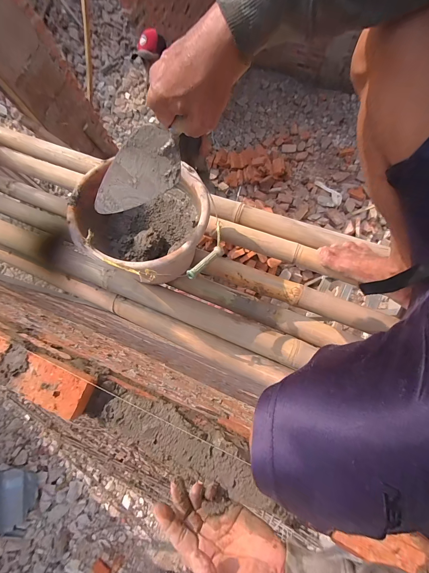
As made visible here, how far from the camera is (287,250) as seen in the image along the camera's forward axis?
660 millimetres

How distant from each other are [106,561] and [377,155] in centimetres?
285.4

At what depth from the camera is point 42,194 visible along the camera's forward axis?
2.524 ft

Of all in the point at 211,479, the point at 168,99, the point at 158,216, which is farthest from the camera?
the point at 158,216

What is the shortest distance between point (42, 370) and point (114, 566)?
2.345 m

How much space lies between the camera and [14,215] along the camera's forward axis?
0.749 metres

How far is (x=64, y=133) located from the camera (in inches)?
61.29

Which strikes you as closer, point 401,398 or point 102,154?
point 401,398

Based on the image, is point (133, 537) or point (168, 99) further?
point (133, 537)

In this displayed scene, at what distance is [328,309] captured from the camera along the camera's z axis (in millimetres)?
624

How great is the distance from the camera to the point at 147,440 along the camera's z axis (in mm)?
529

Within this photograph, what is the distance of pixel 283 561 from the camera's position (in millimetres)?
312

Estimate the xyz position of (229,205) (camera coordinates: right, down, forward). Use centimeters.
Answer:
(3.7, -20.6, 68.7)

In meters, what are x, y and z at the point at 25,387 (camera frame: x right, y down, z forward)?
(-0.374, 0.199, 0.533)

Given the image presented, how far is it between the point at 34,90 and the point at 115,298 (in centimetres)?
138.1

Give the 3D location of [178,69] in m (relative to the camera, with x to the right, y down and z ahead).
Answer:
(-0.034, -0.208, 0.259)

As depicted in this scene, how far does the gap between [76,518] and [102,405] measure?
7.604ft

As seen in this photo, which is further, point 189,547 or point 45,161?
point 45,161

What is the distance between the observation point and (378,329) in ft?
1.952

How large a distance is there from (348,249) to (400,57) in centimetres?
39.0

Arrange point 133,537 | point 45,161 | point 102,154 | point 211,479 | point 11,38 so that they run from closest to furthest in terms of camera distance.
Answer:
point 211,479
point 45,161
point 11,38
point 102,154
point 133,537

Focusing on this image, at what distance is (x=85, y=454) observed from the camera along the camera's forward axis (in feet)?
7.181

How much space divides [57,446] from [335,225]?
3.008m
